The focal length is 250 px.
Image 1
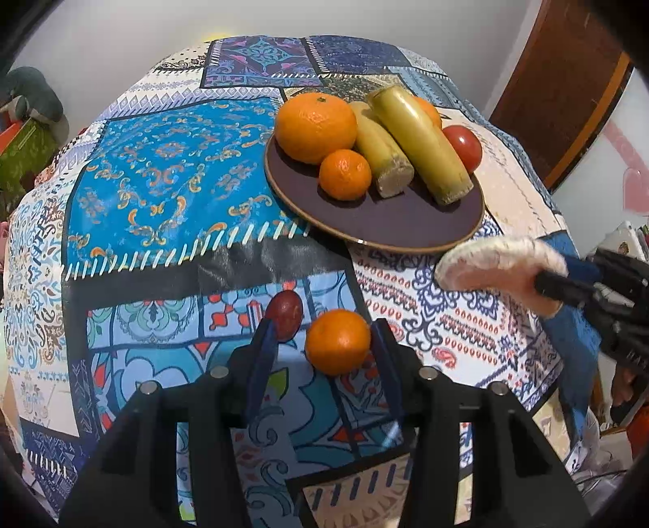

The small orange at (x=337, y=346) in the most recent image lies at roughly 0.11 meters from the camera.
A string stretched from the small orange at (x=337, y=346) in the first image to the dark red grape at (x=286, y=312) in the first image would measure 0.04 meters.
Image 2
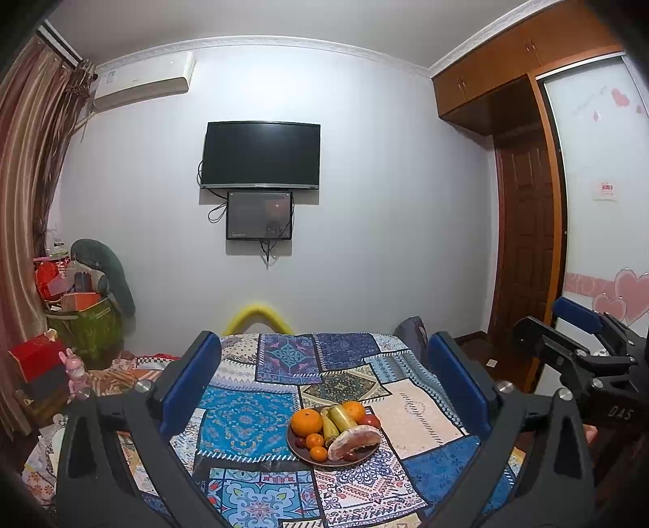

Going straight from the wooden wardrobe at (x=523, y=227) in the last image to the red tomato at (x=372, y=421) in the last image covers 2.09 meters.
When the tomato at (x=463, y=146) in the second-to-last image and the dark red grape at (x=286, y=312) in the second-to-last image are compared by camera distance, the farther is the tomato.
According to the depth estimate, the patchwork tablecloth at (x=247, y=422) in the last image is 0.46 meters from the camera.
